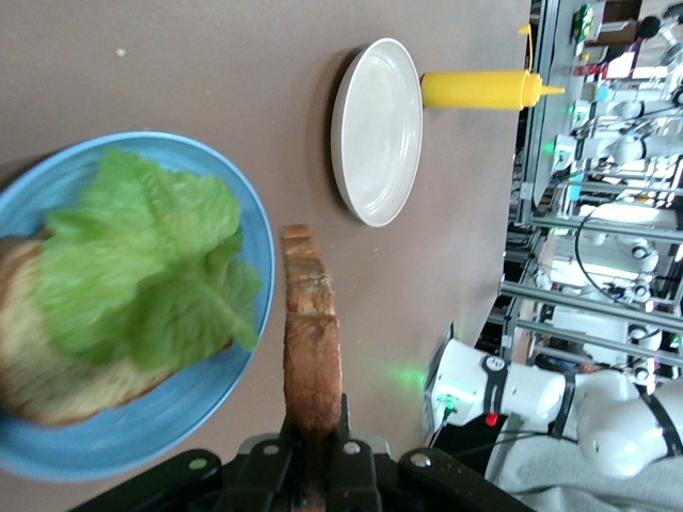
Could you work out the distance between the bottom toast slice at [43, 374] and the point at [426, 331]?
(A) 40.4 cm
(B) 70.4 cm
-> (B)
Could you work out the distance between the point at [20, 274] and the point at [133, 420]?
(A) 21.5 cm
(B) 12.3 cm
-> (B)
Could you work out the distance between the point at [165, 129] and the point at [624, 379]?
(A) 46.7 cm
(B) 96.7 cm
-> (B)
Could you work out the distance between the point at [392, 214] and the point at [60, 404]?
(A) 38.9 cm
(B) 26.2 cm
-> (A)
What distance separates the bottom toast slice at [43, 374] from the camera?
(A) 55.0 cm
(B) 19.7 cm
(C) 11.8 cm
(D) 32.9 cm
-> (B)
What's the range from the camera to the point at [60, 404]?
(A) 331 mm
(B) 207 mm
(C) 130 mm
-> (B)
